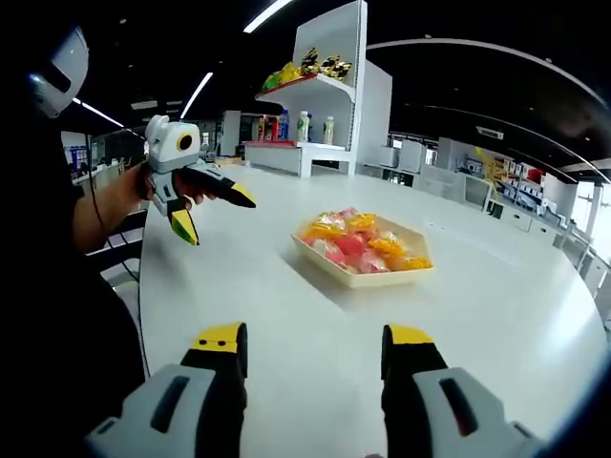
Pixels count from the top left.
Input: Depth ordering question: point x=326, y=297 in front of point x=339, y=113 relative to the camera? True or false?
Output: true
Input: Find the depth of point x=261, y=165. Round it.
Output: 124 cm
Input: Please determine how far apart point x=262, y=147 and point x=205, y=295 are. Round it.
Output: 110 cm
